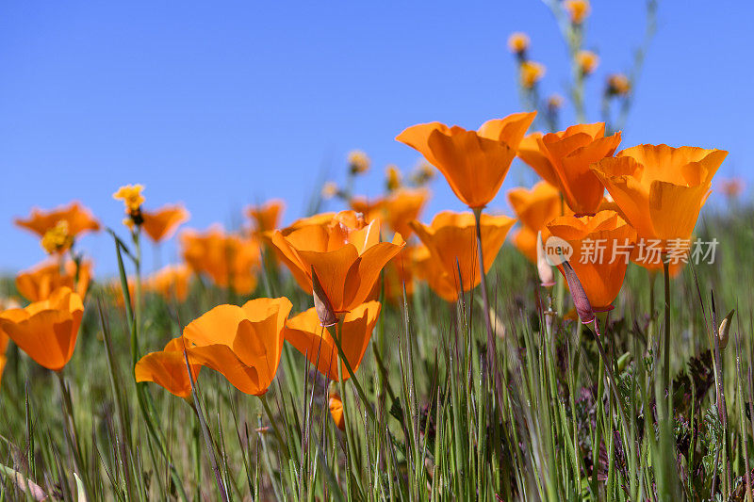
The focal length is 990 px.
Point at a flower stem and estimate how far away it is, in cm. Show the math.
Location: (666, 337)
Endpoints: (666, 260), (668, 418)
Span in the image = √((668 − 666)² + (418 − 260)²) = 158 px
Physical span ≈ 5.5 cm
Depth = focal length × physical span ÷ span in the image = 990 × 5.5 ÷ 158 = 34.5 cm
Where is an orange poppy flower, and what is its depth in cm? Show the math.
Location: (470, 153)
Endpoints: (396, 138), (515, 153)
Span in the image = √((515 − 396)² + (153 − 138)²) = 120 px
Physical span ≈ 4.7 cm
Depth = focal length × physical span ÷ span in the image = 990 × 4.7 ÷ 120 = 38.8 cm
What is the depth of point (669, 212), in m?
0.337
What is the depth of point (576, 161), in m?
0.360
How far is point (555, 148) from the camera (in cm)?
36.8
